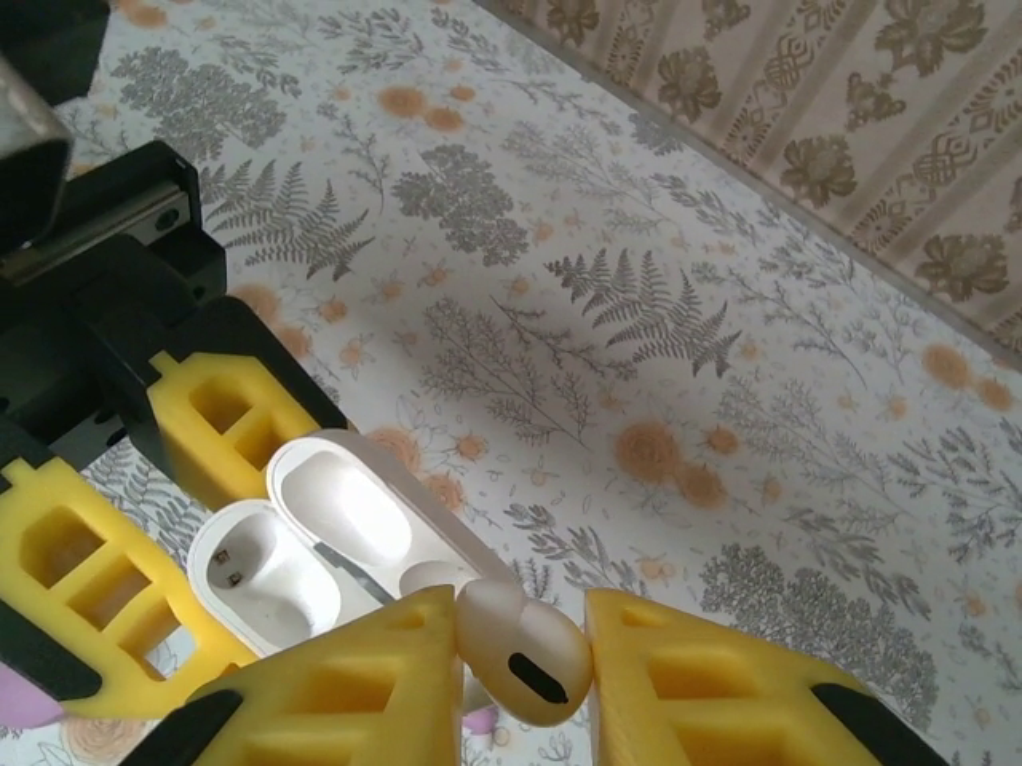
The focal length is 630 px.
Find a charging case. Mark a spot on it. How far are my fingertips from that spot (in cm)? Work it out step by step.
Where the fingertips would meet: at (523, 619), depth ≈ 9.3 cm
Charging case: at (264, 575), depth ≈ 11.4 cm
Forward = object depth - fingertip depth = 11.4 - 9.3 = 2.1 cm
Right of the fingertips ≈ -4.8 cm
Down from the fingertips ≈ 0.0 cm
Straight-line distance = √(forward² + right² + down²) = √(2.1² + (-4.8)² + 0.0²) = 5.2 cm
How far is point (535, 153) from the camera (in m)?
0.534
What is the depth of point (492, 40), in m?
0.594
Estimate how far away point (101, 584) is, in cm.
10.4
